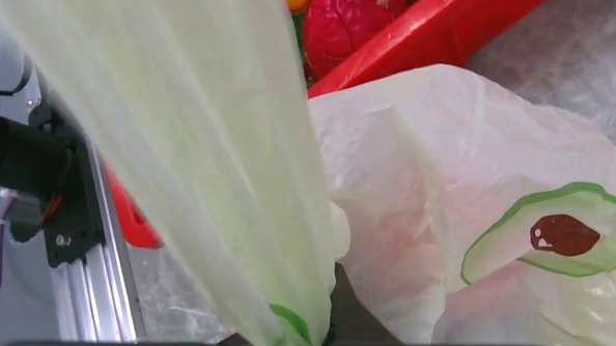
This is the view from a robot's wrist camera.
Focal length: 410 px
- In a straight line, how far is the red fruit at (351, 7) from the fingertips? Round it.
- 14cm
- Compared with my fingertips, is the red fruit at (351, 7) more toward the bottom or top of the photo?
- Top
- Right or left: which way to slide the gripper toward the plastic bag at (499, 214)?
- Right
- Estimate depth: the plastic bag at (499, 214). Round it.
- 13cm
